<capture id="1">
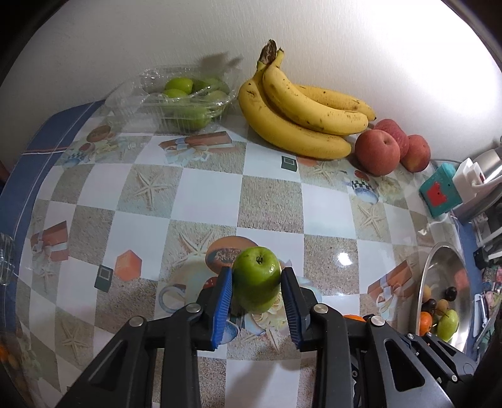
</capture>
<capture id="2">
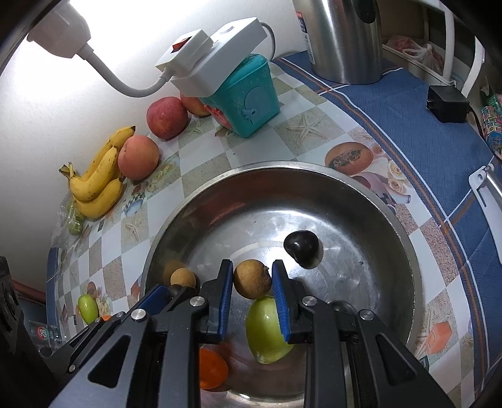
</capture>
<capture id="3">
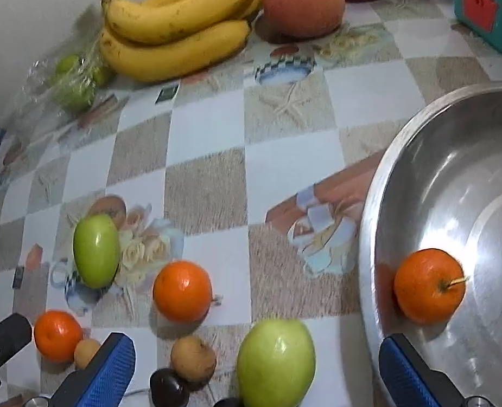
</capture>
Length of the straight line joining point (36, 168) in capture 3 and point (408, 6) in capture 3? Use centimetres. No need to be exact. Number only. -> 45
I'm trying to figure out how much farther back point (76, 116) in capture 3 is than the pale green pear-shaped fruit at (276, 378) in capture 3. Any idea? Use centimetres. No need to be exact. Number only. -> 23
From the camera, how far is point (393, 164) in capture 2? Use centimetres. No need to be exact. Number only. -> 15
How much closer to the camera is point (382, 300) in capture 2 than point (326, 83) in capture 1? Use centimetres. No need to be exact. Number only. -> 15
